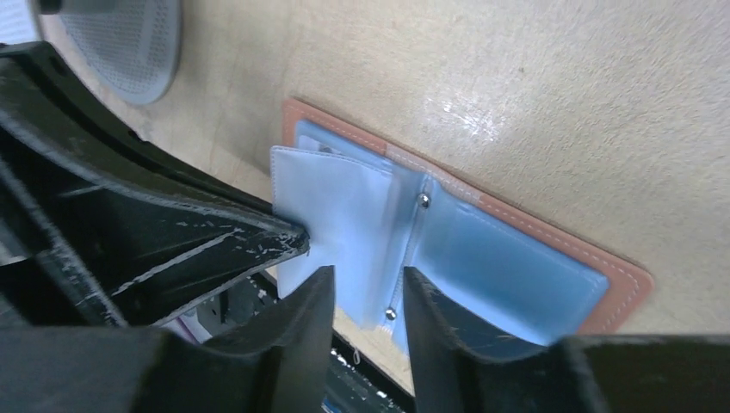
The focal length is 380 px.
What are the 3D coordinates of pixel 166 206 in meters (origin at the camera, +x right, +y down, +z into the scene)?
(-0.073, -0.002, 0.131)

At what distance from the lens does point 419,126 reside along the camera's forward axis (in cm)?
14.2

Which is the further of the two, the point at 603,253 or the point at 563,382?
the point at 603,253

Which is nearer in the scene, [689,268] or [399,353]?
[689,268]

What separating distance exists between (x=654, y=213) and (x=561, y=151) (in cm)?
3.1

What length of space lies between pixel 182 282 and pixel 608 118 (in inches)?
6.52

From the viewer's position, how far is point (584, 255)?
0.405ft

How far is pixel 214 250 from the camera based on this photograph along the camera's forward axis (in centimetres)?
15.6

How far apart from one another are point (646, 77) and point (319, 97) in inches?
4.67

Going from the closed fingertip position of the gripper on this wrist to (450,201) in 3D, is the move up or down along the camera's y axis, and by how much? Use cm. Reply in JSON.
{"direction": "up", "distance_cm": 3.0}

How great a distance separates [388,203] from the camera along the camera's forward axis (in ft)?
0.506

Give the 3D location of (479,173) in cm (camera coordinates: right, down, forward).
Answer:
(3.9, -1.4, 13.5)

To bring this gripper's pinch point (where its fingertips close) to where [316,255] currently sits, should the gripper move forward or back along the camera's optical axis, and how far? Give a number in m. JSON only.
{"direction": "forward", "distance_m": 0.037}

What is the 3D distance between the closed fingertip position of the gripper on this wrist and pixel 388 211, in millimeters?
29

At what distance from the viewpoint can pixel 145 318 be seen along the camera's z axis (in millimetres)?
148

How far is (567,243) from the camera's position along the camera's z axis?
0.125 metres

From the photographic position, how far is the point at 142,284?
14.8cm

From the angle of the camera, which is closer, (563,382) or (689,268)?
(563,382)

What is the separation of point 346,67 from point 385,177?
47 mm

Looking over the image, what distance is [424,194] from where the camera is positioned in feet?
0.496

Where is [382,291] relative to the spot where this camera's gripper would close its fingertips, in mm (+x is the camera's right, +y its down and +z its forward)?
(7, 13, 36)

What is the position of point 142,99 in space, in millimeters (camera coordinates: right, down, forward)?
(-164, -80, 264)

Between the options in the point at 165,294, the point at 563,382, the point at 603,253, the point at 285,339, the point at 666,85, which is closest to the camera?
the point at 563,382

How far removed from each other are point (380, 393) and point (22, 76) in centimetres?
22.6

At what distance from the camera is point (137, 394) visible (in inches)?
1.17

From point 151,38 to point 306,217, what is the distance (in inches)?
6.28

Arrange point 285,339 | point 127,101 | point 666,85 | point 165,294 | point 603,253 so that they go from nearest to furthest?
point 285,339 → point 666,85 → point 603,253 → point 165,294 → point 127,101
